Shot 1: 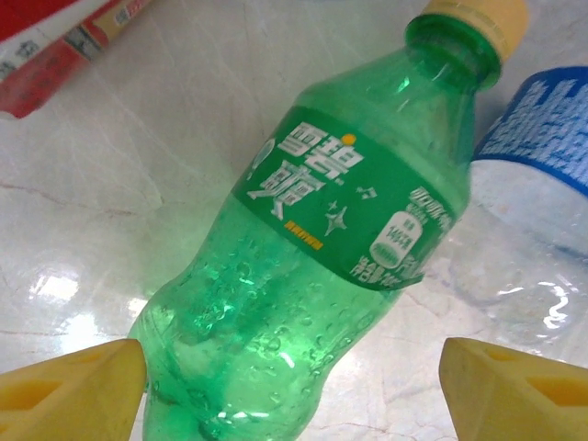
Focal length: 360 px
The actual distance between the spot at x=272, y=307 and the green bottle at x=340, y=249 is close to 2 cm.
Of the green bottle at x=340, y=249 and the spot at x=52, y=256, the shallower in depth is the green bottle at x=340, y=249.
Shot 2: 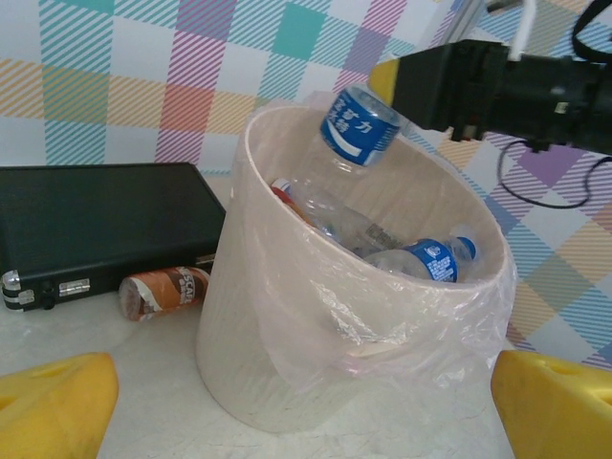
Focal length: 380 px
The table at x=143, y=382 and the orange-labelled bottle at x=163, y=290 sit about 11 cm from each other.
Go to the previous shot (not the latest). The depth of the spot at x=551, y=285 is 19 cm.
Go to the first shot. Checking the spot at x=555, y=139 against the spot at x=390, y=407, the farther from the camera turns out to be the spot at x=390, y=407.
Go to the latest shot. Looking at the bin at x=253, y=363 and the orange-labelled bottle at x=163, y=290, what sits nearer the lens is the bin.
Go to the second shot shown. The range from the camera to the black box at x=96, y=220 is 48 cm.
